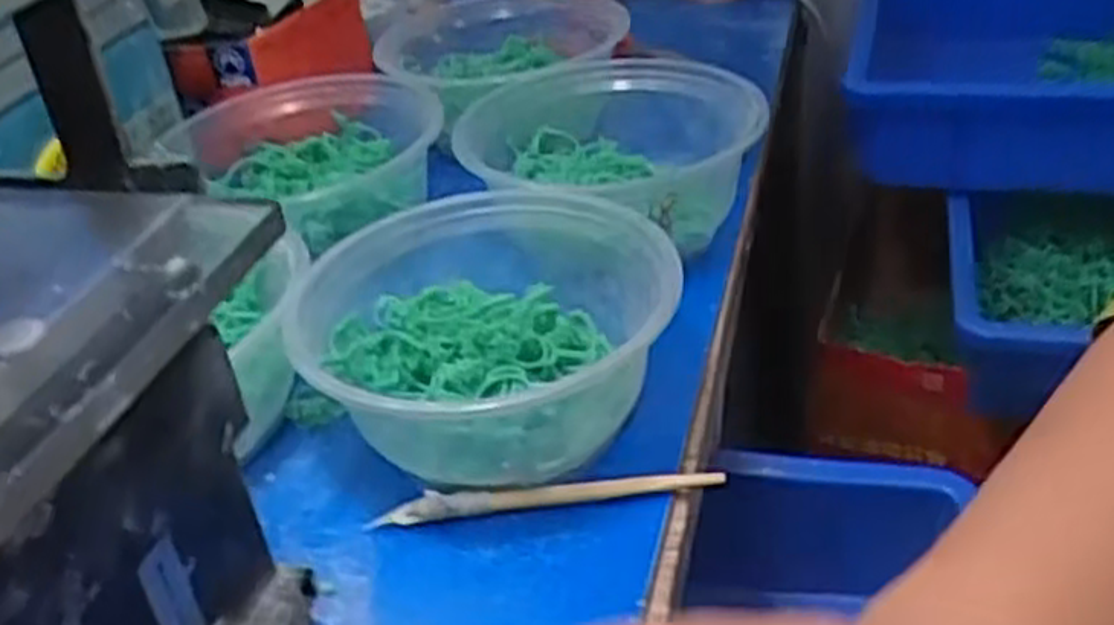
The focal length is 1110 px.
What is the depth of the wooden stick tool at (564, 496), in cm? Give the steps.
Edges: (375, 518), (725, 473)
True span across the line of sight ≈ 12.0 cm
Span in pixels = √((725 − 375)² + (518 − 473)²) = 353 px
Depth = focal length × true span ÷ span in pixels = 1110 × 12.0 ÷ 353 = 37.7 cm
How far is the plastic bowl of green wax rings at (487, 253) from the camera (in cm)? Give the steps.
Edges: (283, 314), (673, 314)
True span across the line of sight ≈ 14.3 cm
Span in pixels = 673 − 283 = 390 px
Depth = focal length × true span ÷ span in pixels = 1110 × 14.3 ÷ 390 = 40.7 cm
